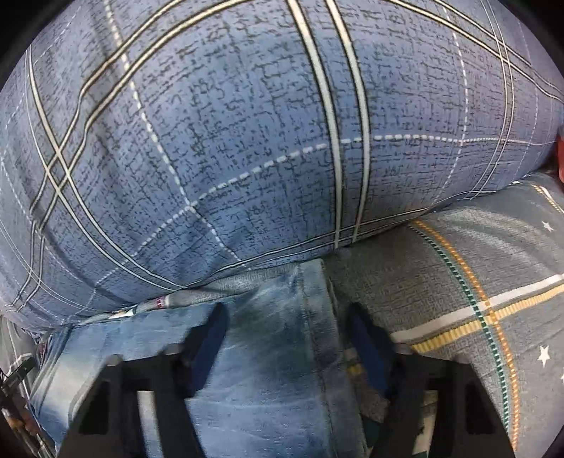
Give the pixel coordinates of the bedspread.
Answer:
[476, 281]

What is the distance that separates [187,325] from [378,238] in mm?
159

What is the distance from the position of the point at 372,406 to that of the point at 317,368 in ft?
0.122

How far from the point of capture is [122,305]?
17.0 centimetres

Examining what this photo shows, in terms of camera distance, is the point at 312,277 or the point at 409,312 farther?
the point at 312,277

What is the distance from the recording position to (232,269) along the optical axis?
15.2cm

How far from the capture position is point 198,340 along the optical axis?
81 mm

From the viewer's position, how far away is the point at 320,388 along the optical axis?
0.090 metres

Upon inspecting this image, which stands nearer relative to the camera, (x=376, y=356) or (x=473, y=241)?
(x=376, y=356)

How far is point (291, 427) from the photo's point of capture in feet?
0.256

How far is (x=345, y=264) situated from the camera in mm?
144

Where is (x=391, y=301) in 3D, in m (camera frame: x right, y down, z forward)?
(0.065, 0.042, 0.113)

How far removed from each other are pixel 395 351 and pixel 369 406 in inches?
1.52

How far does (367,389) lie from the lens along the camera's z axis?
0.081 metres

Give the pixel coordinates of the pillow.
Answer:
(245,139)

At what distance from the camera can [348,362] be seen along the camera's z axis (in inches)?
3.74

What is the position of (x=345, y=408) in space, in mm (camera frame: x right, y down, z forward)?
(32, 88, 78)

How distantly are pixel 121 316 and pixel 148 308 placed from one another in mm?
50

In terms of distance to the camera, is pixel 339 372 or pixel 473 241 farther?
pixel 473 241
